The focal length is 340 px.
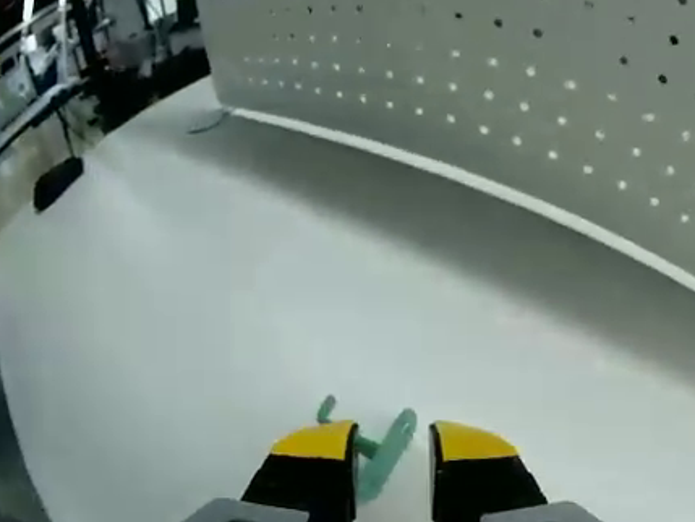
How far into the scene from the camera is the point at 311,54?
257mm

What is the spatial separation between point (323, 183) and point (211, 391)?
0.571 feet

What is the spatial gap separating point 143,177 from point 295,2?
238 mm

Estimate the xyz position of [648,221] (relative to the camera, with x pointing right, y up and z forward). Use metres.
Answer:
(0.196, 0.027, 0.160)

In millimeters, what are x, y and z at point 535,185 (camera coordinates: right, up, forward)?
(130, 54, 210)

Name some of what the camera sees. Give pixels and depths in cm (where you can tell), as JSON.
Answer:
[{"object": "smooth white table", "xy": [193, 300], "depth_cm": 20.3}, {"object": "thin green hook", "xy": [386, 449]}]

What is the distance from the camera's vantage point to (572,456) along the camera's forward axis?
11.4 cm

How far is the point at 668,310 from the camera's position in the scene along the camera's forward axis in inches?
5.92

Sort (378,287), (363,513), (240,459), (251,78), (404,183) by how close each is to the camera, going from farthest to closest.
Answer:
(251,78)
(404,183)
(378,287)
(240,459)
(363,513)

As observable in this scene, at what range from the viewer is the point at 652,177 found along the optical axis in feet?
0.47

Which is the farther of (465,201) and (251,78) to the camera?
(251,78)

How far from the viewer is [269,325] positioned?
18.6 cm

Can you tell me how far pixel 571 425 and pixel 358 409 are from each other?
0.339 ft

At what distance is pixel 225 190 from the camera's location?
280mm

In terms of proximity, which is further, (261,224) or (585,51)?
(261,224)

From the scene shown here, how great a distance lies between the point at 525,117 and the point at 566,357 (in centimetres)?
14.8

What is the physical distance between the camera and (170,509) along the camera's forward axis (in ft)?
0.39

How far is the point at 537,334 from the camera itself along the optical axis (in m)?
0.16
